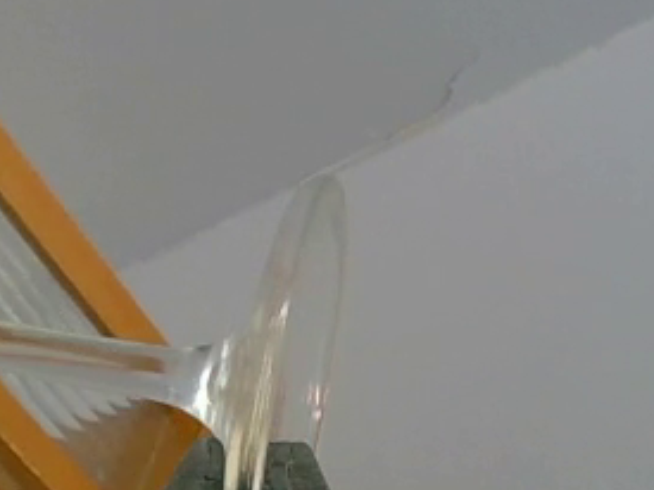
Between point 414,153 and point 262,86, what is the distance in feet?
0.355

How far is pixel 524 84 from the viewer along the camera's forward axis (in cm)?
60.6

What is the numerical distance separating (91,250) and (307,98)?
0.912 ft

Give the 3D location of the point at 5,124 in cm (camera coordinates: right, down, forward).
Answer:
(-20.8, -7.7, 60.8)

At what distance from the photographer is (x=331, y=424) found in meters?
0.553

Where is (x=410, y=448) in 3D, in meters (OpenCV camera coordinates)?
(0.046, 0.113, 0.516)

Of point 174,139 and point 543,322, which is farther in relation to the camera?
point 174,139

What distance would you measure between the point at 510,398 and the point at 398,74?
223 millimetres

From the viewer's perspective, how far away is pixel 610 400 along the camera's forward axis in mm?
470

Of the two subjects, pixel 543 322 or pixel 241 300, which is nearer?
pixel 543 322

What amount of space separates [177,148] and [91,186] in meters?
0.072

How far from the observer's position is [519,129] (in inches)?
23.23

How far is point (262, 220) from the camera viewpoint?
2.206 feet

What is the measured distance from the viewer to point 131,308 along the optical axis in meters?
0.374

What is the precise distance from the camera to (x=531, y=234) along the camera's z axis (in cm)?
54.6

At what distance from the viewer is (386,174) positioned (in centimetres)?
63.0

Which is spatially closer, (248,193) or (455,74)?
(455,74)
